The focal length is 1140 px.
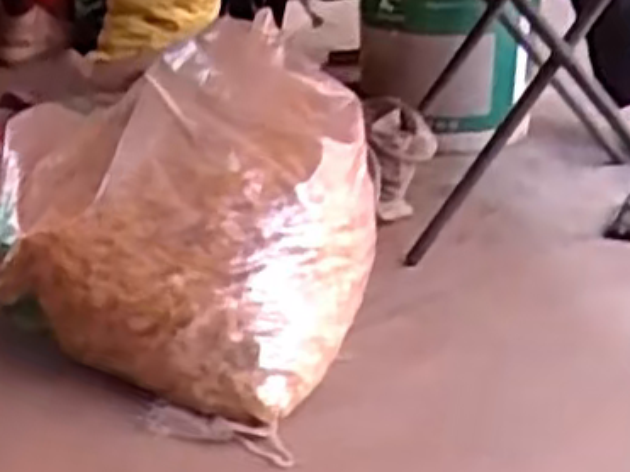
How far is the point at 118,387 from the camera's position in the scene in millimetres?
1193

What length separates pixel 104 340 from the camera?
44.85 inches

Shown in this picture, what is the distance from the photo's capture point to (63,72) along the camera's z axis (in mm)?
2155

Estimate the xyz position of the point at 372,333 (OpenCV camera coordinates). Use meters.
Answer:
(0.063, 0.108, 1.280)

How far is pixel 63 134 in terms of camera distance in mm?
1388

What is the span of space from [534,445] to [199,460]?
313mm

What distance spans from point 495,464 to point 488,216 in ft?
1.916

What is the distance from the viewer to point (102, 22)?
2518 mm

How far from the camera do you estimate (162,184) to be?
123.5 centimetres

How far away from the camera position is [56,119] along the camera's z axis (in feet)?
4.541

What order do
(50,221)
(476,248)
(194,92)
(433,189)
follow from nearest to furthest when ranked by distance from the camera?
(50,221), (194,92), (476,248), (433,189)

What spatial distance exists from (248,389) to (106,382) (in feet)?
0.639

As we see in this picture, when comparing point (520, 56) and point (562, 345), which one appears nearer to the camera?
point (562, 345)

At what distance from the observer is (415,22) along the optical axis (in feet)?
5.788

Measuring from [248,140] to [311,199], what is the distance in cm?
12.5

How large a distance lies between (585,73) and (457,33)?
39.4 centimetres

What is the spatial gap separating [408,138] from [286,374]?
1.880 feet

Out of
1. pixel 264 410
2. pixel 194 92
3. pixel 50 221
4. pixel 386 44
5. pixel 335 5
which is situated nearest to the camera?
pixel 264 410

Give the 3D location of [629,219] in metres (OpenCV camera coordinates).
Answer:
(0.398, -0.021, 1.520)

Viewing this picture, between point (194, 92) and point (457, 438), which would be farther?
point (194, 92)

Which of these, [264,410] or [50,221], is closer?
[264,410]

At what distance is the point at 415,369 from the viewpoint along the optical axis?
3.884ft

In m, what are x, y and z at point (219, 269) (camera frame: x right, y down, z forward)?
(-0.094, 0.033, 1.127)
